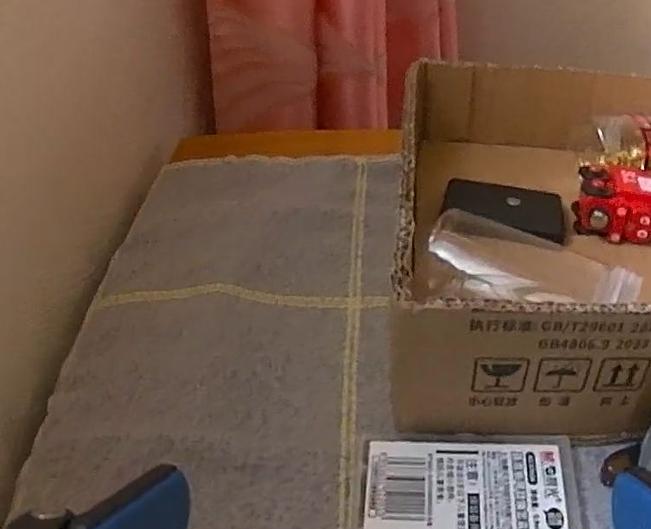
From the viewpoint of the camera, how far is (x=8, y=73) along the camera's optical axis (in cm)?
27.4

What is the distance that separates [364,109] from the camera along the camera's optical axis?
22.76 inches

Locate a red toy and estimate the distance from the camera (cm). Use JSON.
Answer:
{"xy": [619, 204], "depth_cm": 31.9}

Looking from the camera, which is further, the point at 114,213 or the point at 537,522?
the point at 114,213

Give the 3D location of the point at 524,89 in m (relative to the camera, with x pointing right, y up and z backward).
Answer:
(0.130, 0.119, -0.408)

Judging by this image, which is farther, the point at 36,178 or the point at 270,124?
the point at 270,124

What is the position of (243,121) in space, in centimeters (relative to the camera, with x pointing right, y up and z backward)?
(-7.8, 13.3, -59.2)

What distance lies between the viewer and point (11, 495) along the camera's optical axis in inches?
10.27

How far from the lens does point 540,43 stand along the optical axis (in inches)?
42.00

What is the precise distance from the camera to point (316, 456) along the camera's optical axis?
258mm

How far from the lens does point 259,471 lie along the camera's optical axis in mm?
253

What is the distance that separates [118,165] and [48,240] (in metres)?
0.102

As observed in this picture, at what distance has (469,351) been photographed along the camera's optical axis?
8.75 inches

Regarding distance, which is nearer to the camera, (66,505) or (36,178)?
(66,505)

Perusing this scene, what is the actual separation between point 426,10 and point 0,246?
57.1 cm

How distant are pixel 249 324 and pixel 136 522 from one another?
21.0cm

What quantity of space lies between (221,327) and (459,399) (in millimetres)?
130

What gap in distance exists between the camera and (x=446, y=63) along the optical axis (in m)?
0.404

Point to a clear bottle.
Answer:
(497, 265)
